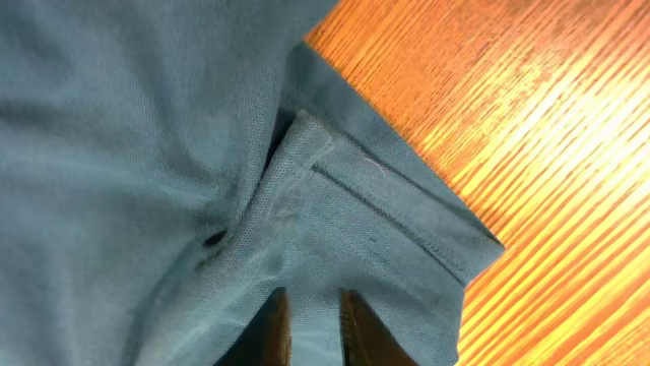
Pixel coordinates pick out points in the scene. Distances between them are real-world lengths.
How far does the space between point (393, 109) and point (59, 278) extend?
0.728 feet

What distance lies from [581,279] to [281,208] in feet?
0.574

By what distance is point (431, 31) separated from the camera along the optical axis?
14.6 cm

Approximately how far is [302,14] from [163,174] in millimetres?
108

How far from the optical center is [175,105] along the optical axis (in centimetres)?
16.1

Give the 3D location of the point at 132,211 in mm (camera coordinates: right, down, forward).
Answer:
(-108, 17, 186)

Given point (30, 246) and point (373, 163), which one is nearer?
point (373, 163)

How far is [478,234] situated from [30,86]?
0.238m

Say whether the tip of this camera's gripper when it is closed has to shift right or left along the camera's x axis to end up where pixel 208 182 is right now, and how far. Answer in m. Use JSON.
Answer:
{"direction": "left", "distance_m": 0.060}

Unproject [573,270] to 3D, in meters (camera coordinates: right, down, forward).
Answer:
(0.142, 0.050, 0.185)

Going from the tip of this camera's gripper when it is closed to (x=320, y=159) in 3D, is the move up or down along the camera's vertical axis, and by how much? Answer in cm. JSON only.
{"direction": "up", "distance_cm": 4.6}

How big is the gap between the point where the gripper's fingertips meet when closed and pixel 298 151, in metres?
0.085

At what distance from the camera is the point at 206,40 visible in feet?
0.494

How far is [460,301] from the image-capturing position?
18.8 cm

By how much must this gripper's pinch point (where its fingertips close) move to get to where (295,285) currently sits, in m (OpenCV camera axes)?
(-0.016, 0.025, 0.097)

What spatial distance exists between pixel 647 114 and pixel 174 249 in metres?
0.259

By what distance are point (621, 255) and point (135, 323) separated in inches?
11.55

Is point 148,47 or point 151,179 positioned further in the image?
point 151,179

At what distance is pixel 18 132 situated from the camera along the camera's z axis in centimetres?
16.7

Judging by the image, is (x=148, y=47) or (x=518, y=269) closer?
(x=148, y=47)

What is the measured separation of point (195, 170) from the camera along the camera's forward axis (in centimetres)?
17.4

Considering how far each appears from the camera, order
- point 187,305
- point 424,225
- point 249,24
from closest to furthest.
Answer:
point 249,24 → point 424,225 → point 187,305

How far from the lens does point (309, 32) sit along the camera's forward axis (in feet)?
0.476

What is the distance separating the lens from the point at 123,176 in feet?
0.581

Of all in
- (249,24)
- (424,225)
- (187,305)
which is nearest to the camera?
(249,24)

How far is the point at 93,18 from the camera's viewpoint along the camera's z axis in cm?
14.7

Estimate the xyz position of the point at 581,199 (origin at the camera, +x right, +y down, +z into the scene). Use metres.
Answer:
(0.137, 0.009, 0.172)
